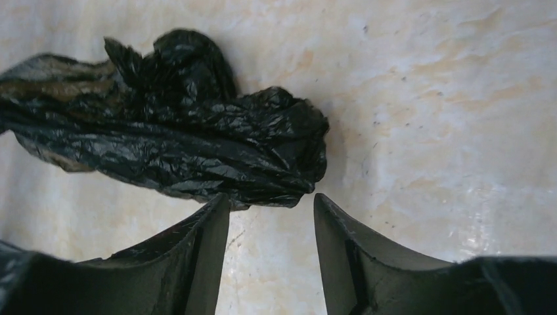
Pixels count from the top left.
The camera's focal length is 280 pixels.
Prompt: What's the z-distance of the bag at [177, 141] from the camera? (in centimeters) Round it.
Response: Approx. 22 centimeters

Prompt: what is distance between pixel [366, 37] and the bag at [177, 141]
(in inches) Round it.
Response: Approx. 7 inches

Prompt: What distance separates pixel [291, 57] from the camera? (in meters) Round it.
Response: Approx. 0.27 meters

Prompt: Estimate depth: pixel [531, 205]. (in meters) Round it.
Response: Approx. 0.19 meters

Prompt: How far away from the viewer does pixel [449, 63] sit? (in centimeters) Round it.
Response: Approx. 22 centimeters

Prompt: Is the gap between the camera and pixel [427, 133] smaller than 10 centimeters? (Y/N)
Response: N

